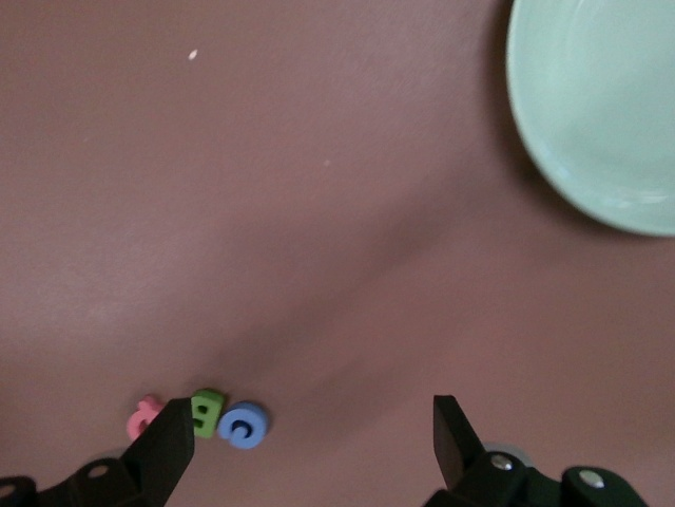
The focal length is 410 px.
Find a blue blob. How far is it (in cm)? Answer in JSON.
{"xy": [245, 423], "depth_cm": 28.2}
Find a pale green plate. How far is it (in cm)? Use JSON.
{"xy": [592, 62], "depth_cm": 22.2}
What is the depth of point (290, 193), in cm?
24.8
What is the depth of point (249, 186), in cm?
24.8
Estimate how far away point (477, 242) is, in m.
0.251
